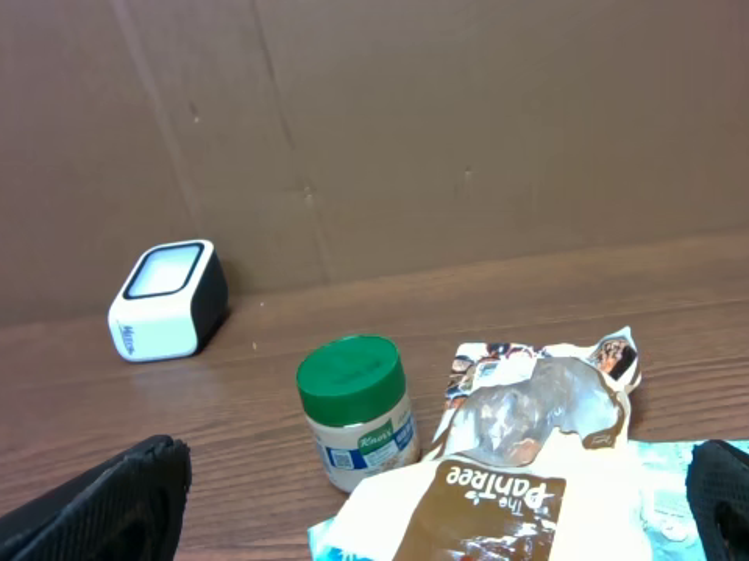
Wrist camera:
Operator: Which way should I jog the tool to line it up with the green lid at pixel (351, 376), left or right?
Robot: Left.
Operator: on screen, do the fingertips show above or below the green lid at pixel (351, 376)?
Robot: Below.
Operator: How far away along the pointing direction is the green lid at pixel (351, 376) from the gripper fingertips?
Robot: 0.178 meters.
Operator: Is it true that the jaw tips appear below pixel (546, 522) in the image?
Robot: No.
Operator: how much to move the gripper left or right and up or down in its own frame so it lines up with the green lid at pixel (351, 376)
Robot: Left 0.059 meters / down 0.107 meters.
